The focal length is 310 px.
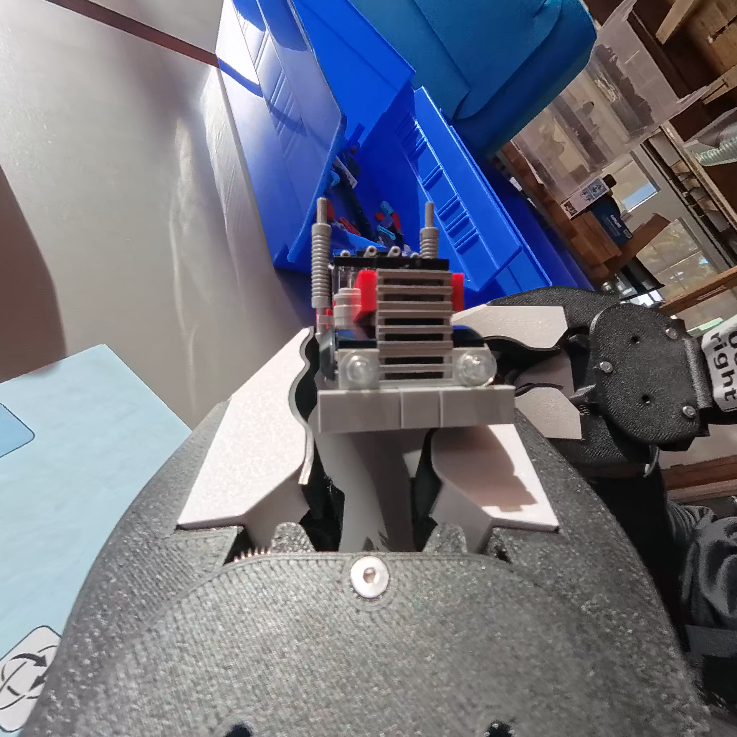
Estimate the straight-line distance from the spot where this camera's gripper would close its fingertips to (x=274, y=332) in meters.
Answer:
0.067

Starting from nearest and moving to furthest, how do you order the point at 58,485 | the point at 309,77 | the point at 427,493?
the point at 427,493, the point at 58,485, the point at 309,77

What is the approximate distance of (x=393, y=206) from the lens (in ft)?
1.244

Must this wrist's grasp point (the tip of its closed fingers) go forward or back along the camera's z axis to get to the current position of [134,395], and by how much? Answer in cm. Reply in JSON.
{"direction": "back", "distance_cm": 2.6}

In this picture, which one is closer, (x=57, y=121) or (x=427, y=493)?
(x=427, y=493)

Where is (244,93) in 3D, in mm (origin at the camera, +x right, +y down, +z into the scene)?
(-97, -214, 241)

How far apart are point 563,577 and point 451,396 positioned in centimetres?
3.6

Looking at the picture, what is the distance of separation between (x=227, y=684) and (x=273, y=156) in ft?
0.803

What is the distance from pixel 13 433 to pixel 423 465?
13.0 cm

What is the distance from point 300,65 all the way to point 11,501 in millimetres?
227

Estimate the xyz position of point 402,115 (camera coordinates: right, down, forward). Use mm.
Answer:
(41, -310, 379)

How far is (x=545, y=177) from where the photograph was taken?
1348mm

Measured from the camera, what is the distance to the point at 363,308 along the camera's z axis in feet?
0.274

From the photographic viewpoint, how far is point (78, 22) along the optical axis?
204 mm

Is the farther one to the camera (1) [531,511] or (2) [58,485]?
(2) [58,485]

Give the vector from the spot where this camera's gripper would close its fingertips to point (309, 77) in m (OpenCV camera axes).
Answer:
(-0.031, -0.134, 0.007)

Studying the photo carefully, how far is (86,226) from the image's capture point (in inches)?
5.73

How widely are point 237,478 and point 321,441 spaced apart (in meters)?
0.104

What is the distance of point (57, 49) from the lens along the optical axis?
0.599ft

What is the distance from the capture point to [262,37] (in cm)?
20.6

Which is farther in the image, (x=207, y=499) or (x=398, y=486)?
(x=398, y=486)

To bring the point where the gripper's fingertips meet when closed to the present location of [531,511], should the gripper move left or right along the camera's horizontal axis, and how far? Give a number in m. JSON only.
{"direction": "right", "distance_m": 0.033}

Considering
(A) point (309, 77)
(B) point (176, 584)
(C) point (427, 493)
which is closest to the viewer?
(B) point (176, 584)

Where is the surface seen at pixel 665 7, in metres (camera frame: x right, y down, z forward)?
(4.343, -5.294, 4.529)

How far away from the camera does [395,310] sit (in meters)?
0.076

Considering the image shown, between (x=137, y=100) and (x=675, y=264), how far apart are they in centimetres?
687.3

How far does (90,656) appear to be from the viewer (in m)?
0.045
